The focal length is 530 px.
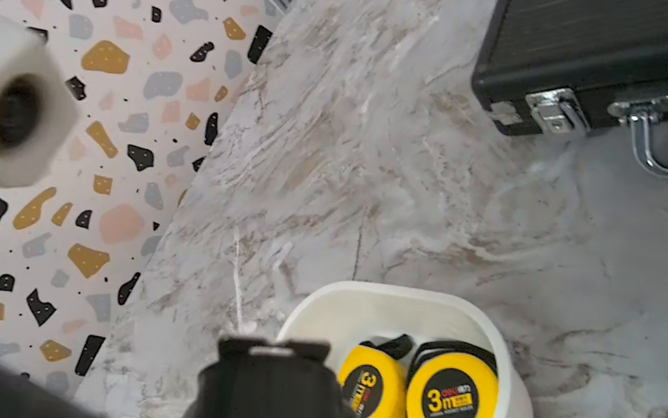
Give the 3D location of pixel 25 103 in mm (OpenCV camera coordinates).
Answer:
(-81, -26, 132)

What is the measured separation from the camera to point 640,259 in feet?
1.031

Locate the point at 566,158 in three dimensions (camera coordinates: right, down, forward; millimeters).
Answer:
(151, -30, 375)

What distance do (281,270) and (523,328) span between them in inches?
9.14

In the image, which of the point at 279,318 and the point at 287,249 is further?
the point at 287,249

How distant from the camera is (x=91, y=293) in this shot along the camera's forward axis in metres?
0.696

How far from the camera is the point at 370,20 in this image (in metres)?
0.618

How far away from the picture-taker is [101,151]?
0.686m

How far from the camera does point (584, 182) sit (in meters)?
0.359

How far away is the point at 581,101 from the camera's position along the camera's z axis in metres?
0.344

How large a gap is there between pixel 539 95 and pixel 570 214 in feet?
0.237

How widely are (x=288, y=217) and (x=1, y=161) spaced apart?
0.405m

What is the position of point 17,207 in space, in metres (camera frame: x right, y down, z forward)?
(-0.398, -0.001, 0.626)

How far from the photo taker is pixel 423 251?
40.9 cm

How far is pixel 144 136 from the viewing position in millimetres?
723

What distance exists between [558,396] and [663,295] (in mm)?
73

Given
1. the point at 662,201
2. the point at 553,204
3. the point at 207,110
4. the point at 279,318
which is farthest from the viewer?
the point at 207,110

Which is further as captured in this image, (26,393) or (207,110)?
(207,110)

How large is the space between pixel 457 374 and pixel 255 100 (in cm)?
48.2

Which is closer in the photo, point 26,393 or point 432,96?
point 26,393

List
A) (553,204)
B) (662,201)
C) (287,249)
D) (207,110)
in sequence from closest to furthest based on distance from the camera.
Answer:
(662,201) → (553,204) → (287,249) → (207,110)

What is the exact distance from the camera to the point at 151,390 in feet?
1.744

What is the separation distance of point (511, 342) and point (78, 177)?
0.570 meters
